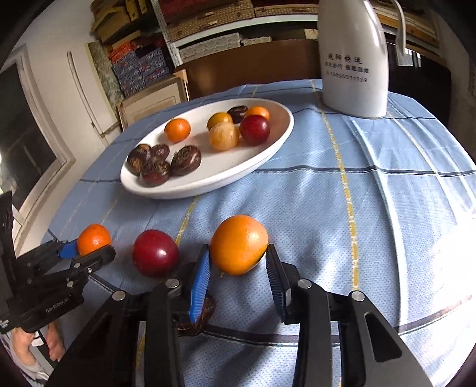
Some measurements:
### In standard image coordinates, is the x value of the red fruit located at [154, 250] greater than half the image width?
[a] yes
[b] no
b

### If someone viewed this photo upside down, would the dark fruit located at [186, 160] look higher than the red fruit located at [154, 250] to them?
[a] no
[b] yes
a

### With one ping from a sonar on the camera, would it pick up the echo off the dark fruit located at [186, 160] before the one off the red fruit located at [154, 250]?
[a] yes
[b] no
b

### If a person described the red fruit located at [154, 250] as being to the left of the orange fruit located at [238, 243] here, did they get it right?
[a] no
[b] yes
b

